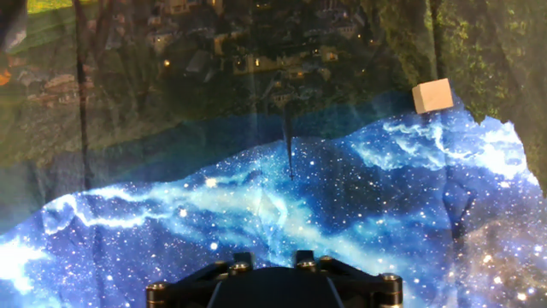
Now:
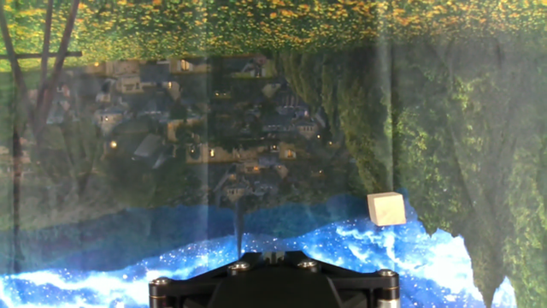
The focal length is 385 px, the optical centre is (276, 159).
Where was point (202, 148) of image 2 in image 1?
[247, 59]
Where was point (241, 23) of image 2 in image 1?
out of view
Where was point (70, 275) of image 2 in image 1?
[135, 187]
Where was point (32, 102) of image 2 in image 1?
[91, 31]
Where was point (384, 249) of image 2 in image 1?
[432, 141]
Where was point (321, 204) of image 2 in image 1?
[366, 102]
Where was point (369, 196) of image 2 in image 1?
[414, 88]
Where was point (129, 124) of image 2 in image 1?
[179, 43]
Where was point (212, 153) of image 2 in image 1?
[257, 63]
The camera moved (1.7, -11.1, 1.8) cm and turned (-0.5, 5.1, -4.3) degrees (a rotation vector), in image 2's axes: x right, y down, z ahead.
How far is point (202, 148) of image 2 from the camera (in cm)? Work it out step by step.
Same point in image 1: (247, 59)
Lens distortion: small
With the camera's turn undone = (247, 59) rotated by (0.5, -5.1, 4.3) degrees = (220, 51)
Shift in y = 51 - 148 = -97 px
Pixels from centre = 51 - 159 = -108 px
Depth = (focal length * move down - pixels from centre * move ahead) / shift = (385 * (-11.1) - (-108) * 1.8) / (-97) = (-4273.5 - (-194.4)) / (-97) = -4079.1 / (-97) = 42.1 cm
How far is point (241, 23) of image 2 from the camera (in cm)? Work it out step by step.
Same point in image 1: out of view, so can't triangulate
Estimated depth ~ 41.8 cm
